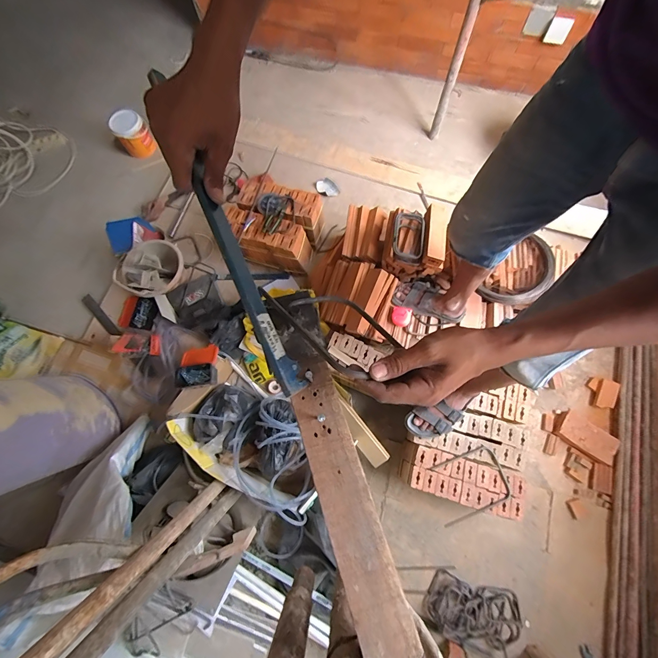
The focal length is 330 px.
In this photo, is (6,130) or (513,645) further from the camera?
(6,130)

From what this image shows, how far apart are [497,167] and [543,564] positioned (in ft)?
4.286

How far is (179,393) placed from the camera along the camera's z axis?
48.73 inches

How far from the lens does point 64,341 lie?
141.5cm

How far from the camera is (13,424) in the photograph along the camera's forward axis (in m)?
0.954

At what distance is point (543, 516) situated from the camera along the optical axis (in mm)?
1171

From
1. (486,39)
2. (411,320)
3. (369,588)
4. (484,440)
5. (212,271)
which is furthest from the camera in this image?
(486,39)

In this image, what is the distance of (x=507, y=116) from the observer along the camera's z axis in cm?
165.0

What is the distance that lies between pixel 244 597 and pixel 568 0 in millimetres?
2650

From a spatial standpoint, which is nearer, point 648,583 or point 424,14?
point 648,583

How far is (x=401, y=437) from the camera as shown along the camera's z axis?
4.078ft

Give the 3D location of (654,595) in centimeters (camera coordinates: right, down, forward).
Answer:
(105.4, 86.6, 106.1)

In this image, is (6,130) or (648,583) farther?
(6,130)

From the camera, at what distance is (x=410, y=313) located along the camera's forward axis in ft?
3.816

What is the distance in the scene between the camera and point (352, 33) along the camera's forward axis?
170.6cm

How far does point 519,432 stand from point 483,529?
417 millimetres

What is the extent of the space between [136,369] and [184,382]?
33.8 centimetres

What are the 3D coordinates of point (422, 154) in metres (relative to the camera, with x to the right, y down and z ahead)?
(0.488, -0.911, 1.710)

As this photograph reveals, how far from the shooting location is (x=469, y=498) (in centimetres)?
99.6

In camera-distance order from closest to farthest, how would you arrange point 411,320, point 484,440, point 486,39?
1. point 484,440
2. point 411,320
3. point 486,39

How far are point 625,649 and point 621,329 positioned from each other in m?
1.409

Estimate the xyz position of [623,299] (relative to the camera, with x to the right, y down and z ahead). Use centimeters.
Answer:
(28.2, -2.8, 31.4)

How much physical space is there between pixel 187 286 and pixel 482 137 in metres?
1.623
